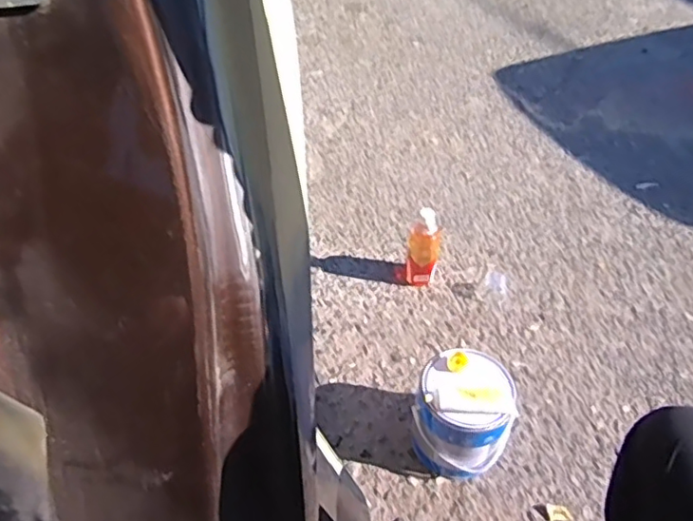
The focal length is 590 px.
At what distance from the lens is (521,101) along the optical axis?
6.519 ft

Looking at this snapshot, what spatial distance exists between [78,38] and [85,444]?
18.9 cm

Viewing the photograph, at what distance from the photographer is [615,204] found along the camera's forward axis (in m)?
1.565

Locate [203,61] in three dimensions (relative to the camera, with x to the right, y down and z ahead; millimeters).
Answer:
(-65, -91, 270)

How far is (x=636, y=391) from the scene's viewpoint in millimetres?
1142

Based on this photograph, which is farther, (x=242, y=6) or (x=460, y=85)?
(x=460, y=85)

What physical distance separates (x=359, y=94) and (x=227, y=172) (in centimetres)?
179.2

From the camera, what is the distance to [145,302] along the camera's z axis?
0.275 metres

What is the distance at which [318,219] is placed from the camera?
1515 mm

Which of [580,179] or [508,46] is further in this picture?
[508,46]

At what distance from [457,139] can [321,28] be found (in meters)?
0.943

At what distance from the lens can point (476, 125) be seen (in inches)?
73.20

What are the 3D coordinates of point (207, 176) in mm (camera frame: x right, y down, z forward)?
(-66, -40, 282)

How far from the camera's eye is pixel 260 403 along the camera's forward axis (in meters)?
0.335

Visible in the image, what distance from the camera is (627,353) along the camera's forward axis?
1215mm

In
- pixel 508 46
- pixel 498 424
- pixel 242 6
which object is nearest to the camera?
pixel 242 6

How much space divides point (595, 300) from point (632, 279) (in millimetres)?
127

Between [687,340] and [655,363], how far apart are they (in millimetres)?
103

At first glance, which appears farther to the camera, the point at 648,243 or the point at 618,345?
the point at 648,243

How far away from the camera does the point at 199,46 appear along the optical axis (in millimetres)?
268

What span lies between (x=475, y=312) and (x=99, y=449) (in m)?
1.071

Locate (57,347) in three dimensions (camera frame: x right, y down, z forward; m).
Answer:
(-0.136, 0.041, 0.278)

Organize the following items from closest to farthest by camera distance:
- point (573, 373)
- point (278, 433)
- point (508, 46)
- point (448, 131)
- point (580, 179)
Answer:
point (278, 433) → point (573, 373) → point (580, 179) → point (448, 131) → point (508, 46)
